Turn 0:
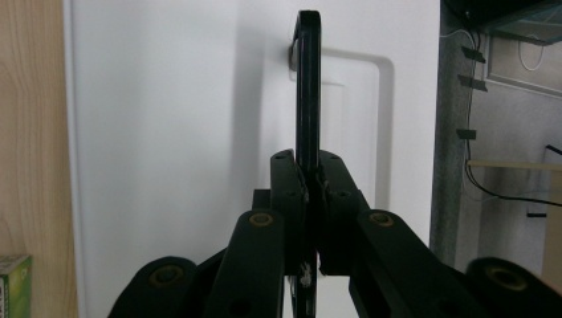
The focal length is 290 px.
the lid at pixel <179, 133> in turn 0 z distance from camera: 18.8 centimetres
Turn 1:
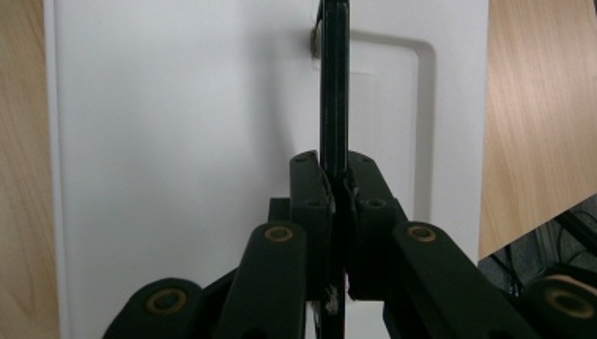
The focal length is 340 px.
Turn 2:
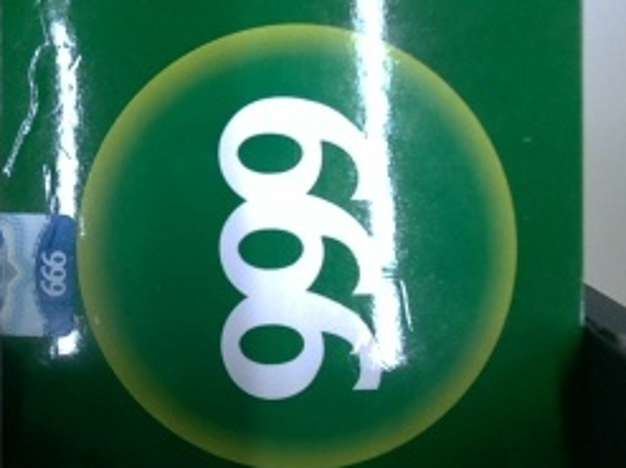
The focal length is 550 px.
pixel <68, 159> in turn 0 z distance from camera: 25.0 centimetres
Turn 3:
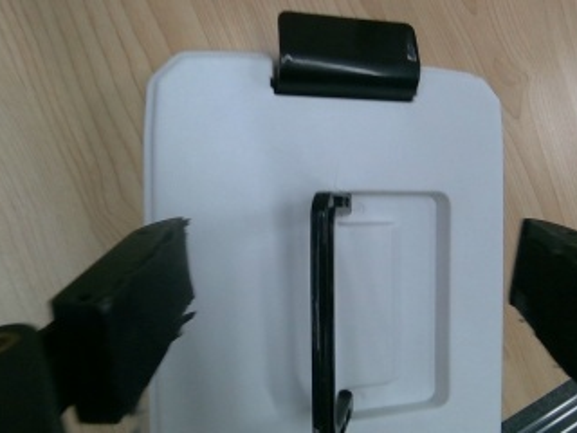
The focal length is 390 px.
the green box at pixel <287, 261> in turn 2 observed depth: 7.3 centimetres
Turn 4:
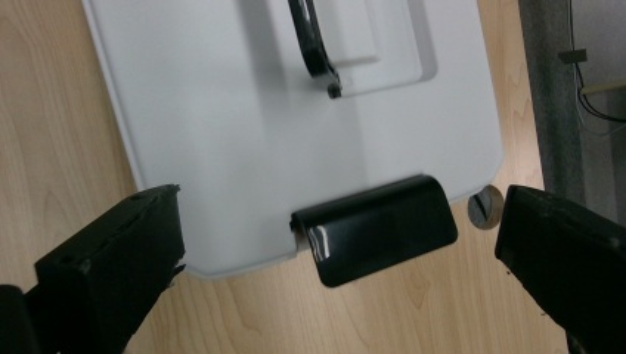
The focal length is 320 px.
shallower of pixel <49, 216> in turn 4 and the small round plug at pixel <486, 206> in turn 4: Pixel <49, 216> in turn 4
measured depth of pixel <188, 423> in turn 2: 7.0 centimetres
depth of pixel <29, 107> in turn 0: 23.9 centimetres
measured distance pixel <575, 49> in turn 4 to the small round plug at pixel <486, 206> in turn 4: 123.0 centimetres
